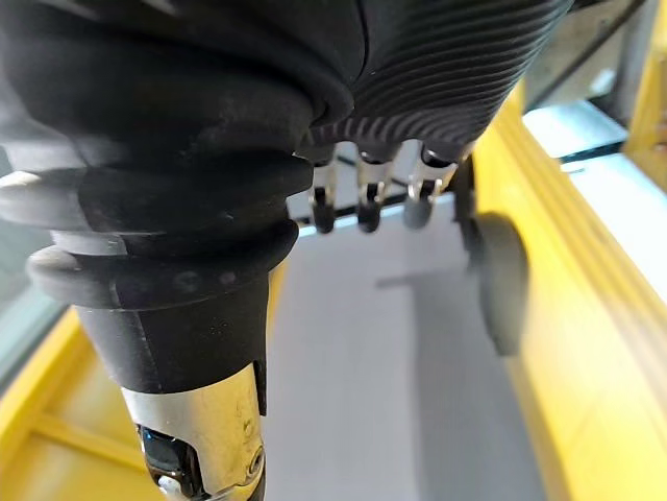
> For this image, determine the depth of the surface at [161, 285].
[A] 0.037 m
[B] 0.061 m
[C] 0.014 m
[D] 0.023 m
B
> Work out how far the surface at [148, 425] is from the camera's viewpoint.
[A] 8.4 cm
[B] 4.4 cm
A
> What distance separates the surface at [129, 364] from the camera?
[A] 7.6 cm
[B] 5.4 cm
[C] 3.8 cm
A
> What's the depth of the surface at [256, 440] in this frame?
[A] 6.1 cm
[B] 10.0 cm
B
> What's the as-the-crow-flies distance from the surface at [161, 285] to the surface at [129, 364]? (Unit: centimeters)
2.9 cm
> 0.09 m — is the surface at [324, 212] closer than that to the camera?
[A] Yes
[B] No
B
